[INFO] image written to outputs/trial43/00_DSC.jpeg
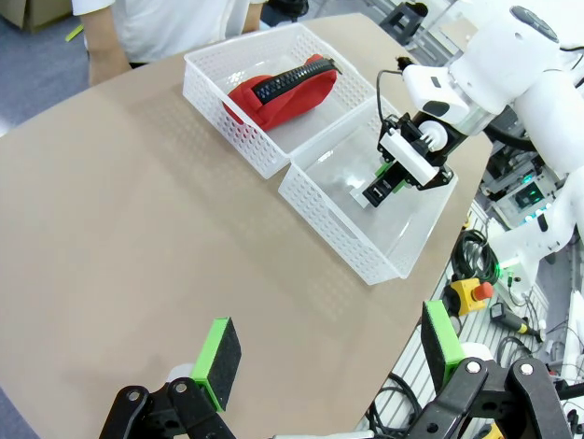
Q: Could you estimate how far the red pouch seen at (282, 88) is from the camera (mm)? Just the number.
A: 439
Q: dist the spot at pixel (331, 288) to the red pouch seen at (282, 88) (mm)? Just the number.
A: 280
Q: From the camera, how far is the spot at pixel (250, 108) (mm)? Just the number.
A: 443
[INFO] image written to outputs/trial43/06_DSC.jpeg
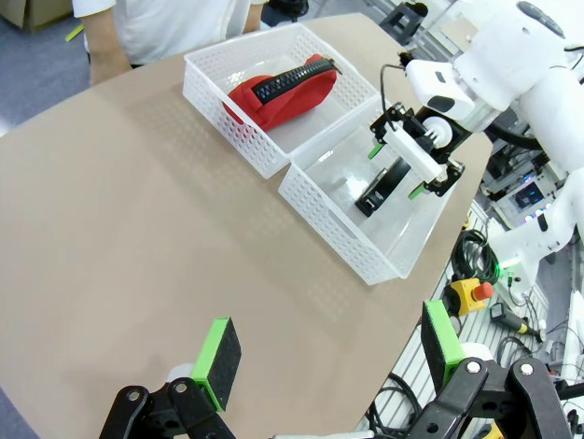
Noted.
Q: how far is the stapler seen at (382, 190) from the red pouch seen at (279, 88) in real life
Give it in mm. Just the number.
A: 219
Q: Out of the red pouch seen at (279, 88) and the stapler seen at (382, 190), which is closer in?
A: red pouch
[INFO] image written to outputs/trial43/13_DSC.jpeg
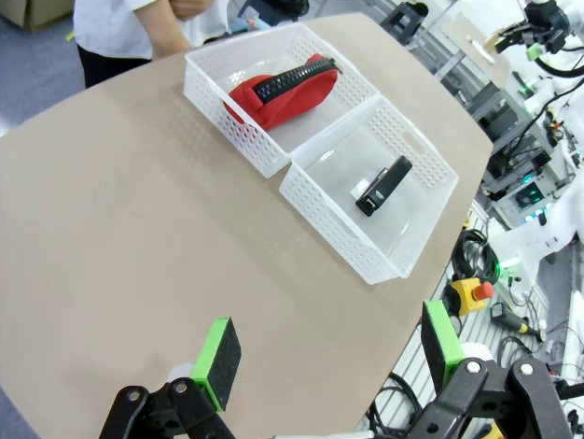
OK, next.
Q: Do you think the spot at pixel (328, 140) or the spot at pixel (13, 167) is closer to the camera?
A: spot at pixel (13, 167)
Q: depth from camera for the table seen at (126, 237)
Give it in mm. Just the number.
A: 361
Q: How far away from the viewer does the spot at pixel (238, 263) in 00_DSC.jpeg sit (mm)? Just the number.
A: 408
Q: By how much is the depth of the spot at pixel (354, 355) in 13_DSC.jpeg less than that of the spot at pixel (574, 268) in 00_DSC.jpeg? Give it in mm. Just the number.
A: 2337
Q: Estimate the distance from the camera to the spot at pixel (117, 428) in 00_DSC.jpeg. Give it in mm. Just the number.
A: 74
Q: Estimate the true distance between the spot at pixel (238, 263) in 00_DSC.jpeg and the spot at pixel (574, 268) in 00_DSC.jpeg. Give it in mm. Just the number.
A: 3959
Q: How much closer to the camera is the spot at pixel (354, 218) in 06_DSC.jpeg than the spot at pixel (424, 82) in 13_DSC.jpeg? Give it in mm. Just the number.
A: 359
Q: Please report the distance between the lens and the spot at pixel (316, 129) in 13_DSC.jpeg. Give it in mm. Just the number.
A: 573
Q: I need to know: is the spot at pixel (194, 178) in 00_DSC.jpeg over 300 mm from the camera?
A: Yes.
